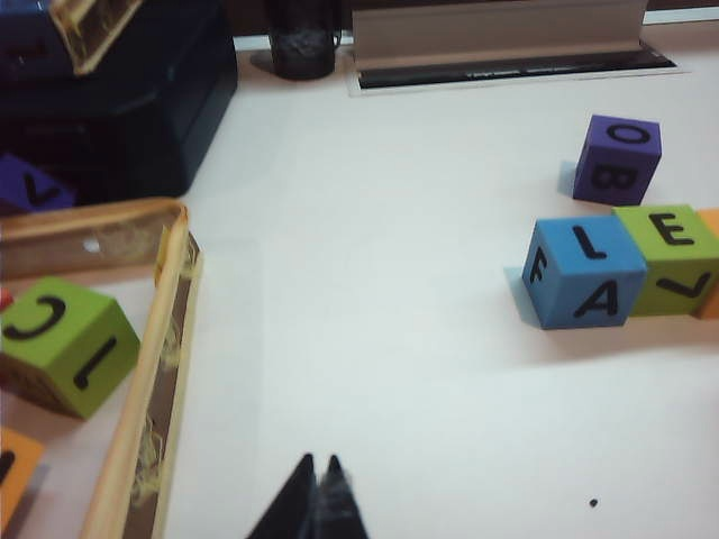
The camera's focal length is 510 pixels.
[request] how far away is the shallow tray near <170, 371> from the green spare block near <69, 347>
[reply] 0.052 m
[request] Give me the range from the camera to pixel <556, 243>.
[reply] 0.304 m
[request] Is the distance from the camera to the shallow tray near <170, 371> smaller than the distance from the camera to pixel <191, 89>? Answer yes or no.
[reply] Yes
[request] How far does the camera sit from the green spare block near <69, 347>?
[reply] 0.256 m
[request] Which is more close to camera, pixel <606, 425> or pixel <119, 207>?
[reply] Pixel <606, 425>
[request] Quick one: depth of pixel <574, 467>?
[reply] 0.256 m
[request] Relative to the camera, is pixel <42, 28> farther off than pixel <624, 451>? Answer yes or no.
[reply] Yes
